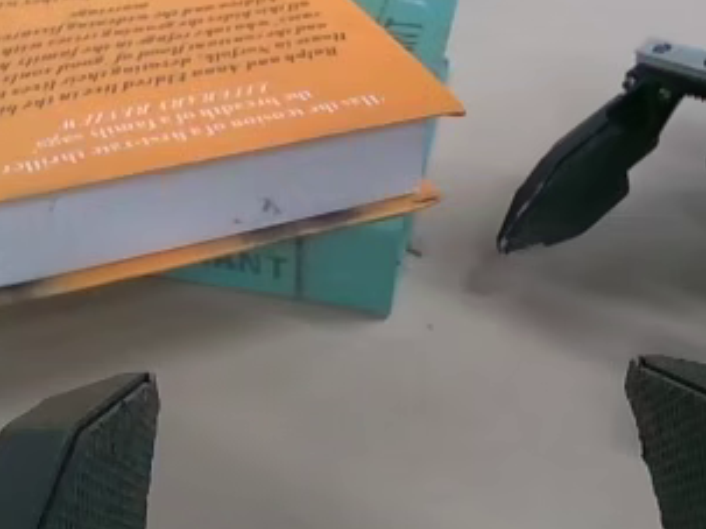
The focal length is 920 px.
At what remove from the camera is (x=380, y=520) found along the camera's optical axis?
20.5 centimetres

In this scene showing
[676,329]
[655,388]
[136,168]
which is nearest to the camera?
[655,388]

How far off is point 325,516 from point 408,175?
0.294 feet

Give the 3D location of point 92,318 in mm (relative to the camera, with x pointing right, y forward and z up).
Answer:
(-70, 244, -14)

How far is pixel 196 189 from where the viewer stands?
0.705 feet

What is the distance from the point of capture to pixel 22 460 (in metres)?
0.073

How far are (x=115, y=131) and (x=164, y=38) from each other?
0.045 metres

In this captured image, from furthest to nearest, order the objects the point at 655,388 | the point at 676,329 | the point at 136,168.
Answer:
the point at 676,329
the point at 136,168
the point at 655,388

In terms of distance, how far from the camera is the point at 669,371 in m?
0.098

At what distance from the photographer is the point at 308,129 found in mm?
219

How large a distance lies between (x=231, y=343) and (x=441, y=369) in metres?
0.056

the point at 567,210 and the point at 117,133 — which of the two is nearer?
the point at 117,133

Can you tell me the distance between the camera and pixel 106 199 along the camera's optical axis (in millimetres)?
206

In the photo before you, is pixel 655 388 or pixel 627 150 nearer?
pixel 655 388

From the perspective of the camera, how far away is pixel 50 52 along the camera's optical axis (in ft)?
0.778

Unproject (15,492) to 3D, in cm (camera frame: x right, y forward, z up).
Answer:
(-2.6, 7.0, -1.8)

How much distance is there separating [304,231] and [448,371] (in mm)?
54

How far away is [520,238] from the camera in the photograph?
0.910 ft

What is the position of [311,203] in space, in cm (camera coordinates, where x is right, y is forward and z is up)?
(-1.1, 23.2, 1.5)

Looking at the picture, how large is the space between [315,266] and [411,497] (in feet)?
0.233

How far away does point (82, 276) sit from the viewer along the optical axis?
214 millimetres

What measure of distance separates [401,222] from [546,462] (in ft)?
0.235

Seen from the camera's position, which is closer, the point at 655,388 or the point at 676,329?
the point at 655,388
